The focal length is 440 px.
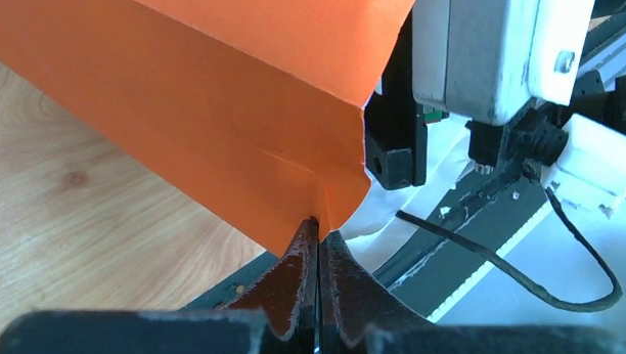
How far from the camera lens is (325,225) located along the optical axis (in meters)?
0.129

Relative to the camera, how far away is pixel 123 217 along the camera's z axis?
1.001ft

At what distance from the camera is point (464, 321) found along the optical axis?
463 millimetres

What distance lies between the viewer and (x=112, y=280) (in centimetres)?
30.2

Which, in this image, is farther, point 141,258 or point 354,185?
point 141,258

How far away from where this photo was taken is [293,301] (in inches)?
3.19

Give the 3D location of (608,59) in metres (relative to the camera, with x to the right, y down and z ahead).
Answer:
(0.408, -0.162, 0.596)

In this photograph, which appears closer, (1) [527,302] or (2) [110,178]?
(2) [110,178]

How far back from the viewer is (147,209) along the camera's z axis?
313 mm

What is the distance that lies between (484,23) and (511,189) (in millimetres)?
450

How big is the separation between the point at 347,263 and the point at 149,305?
25.4 centimetres

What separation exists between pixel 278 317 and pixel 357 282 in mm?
24

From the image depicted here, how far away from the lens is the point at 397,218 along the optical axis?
417 millimetres

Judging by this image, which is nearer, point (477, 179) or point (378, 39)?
point (378, 39)

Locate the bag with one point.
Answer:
[188, 58]

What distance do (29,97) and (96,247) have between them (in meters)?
0.104

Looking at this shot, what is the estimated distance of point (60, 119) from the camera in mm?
287

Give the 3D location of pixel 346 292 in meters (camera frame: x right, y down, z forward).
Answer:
(0.006, 0.022, 0.086)
